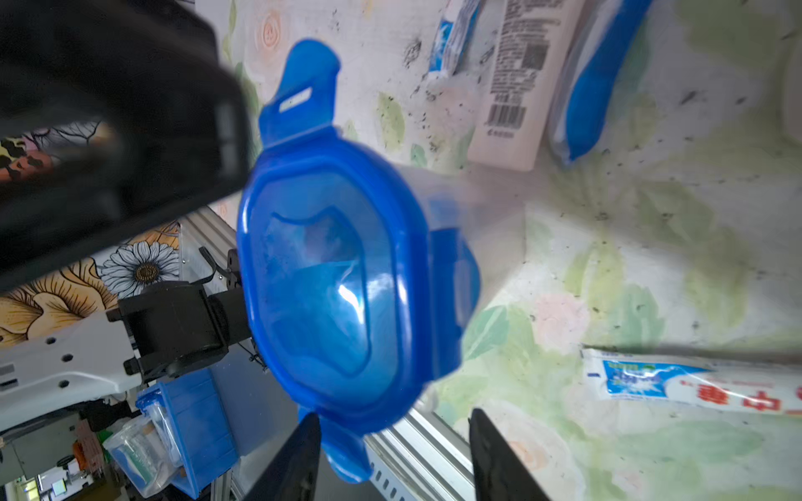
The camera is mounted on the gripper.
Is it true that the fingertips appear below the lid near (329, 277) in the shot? yes
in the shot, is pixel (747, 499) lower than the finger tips yes
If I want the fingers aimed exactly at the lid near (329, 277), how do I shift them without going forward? left: 1.8cm / up: 4.9cm
